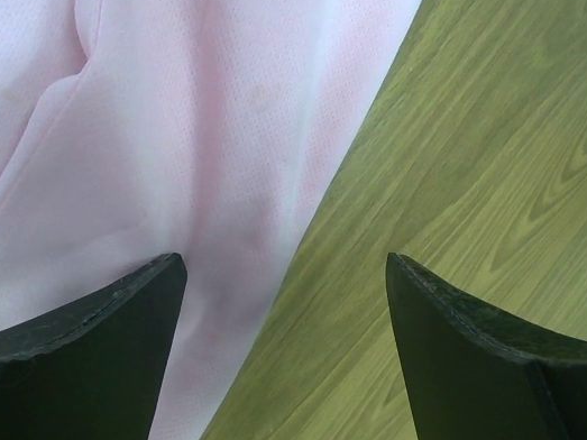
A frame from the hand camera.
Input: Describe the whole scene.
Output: A pale pink cloth with soft folds lies across the left side of a surface with a brownish-green wood-grain look. Two dark gripper fingers reach in from the bottom corners, with the left one over the cloth and the right one over the bare surface.
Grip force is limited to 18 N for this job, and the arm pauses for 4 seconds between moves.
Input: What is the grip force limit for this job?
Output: 18 N
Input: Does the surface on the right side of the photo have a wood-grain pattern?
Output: Yes, it does.
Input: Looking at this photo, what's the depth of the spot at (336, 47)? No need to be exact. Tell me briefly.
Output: 15 centimetres or so.
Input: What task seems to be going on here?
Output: The gripper seems to be handling a piece of fabric, perhaps to fold or straighten it.
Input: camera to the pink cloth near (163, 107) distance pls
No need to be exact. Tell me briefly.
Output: Somewhere near 13 centimetres.
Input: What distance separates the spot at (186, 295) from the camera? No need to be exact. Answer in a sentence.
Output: Its depth is about 15 centimetres.
